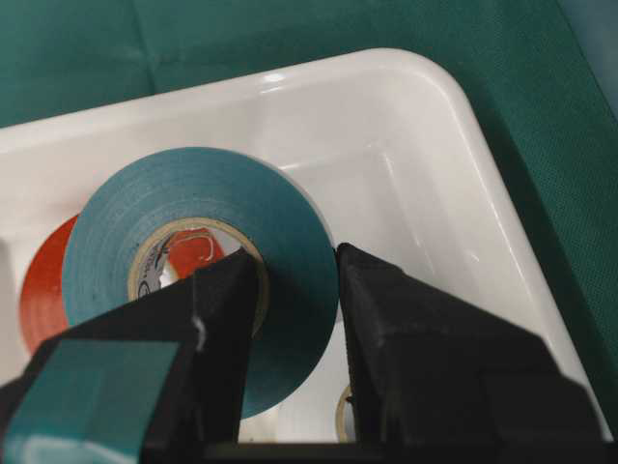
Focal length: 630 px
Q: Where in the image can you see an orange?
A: Can't see any orange.
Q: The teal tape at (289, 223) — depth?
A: About 14.1 cm.
